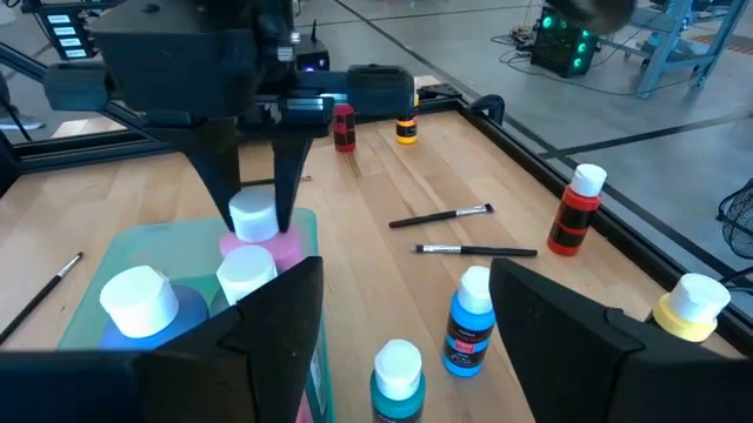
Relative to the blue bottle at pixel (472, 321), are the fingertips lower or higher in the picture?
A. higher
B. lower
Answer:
A
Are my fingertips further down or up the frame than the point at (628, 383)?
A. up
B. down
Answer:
A
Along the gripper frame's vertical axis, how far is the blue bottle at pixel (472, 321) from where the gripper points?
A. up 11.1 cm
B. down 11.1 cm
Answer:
B
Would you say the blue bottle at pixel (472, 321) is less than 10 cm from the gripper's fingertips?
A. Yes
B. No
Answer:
B
